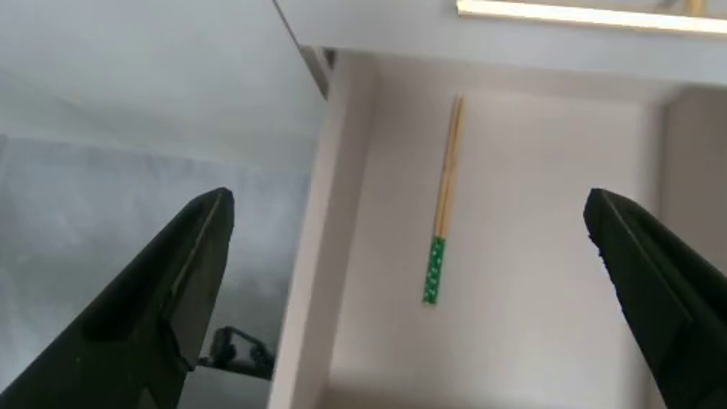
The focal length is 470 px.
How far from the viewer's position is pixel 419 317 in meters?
0.505

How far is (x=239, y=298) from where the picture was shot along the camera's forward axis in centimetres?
91.4

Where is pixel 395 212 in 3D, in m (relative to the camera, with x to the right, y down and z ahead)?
(0.035, 0.009, 0.521)

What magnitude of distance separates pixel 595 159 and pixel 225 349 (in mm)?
597

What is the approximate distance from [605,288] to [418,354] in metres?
0.207

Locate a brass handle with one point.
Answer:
(603, 15)

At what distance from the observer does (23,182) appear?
1.060 metres

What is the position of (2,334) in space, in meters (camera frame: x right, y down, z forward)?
(-0.754, 0.273, 0.997)

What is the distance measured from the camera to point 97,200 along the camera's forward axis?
1.023m

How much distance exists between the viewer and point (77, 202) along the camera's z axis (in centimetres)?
103.2

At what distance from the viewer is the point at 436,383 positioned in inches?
19.35

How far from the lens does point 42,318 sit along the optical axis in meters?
0.991

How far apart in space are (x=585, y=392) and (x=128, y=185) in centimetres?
94.1

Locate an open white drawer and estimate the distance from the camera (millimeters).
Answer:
(553, 284), 490 millimeters

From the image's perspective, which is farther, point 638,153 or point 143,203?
point 143,203

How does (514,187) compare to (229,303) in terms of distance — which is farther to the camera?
(229,303)

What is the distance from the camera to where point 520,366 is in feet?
1.577

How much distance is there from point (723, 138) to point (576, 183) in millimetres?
145

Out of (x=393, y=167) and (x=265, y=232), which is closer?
(x=393, y=167)
